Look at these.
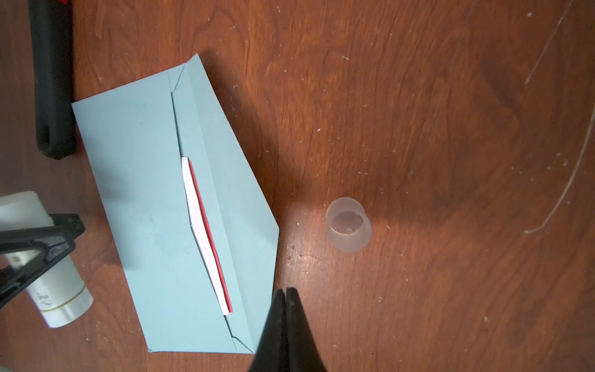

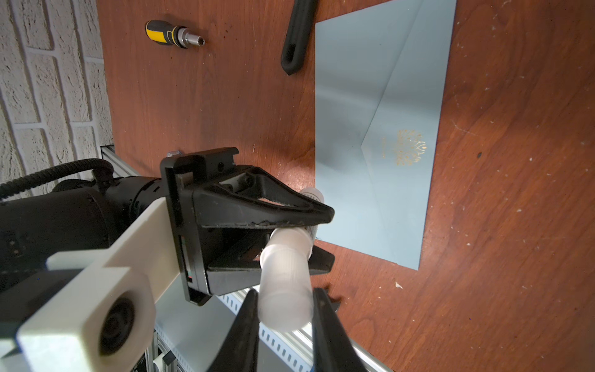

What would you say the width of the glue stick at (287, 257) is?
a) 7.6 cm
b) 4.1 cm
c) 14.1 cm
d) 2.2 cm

d

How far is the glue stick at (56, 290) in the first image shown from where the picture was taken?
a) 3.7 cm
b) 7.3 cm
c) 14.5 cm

c

